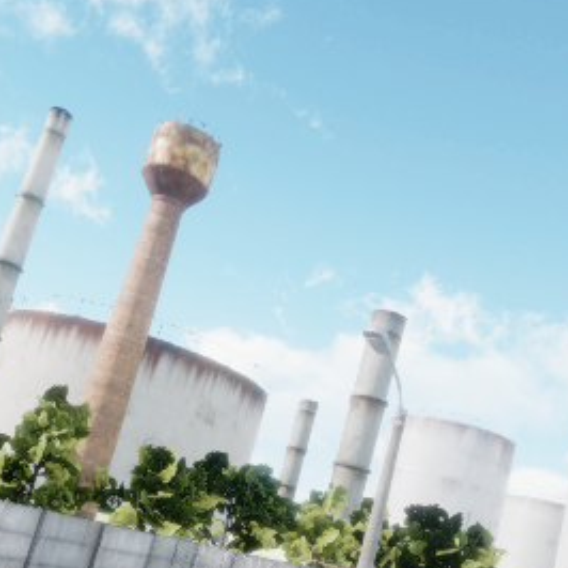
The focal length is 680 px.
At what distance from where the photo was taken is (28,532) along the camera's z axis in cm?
2243

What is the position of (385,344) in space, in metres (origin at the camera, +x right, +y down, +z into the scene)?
(2.30, 1.52, 15.74)

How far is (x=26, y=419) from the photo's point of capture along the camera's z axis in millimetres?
28033

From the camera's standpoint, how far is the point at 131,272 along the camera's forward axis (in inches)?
2787

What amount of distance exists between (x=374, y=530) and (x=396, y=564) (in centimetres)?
2907

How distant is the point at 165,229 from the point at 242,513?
40.9m

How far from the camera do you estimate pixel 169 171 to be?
73.0 meters

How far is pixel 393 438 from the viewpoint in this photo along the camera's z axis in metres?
16.6

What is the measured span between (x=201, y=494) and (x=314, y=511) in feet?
40.5

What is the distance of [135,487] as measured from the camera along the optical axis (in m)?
33.8

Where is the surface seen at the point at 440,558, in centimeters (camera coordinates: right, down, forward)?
(973, 1722, 4062)

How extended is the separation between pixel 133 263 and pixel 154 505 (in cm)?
4344

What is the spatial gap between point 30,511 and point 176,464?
9954mm

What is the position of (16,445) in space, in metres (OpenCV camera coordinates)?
(-10.84, 6.62, 26.39)

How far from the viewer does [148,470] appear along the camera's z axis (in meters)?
30.7

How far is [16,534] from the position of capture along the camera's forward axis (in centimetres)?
2202

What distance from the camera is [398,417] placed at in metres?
16.8
